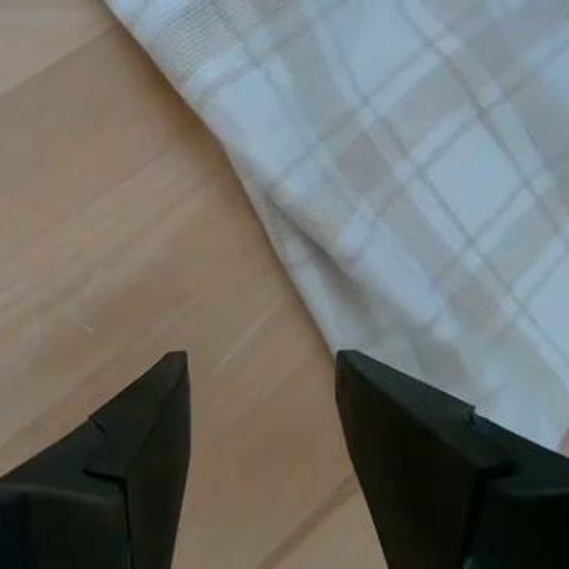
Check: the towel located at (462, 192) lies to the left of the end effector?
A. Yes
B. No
B
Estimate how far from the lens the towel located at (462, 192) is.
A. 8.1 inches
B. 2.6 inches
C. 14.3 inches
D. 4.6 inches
A
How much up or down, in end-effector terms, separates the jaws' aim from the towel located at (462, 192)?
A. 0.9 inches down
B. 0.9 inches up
B
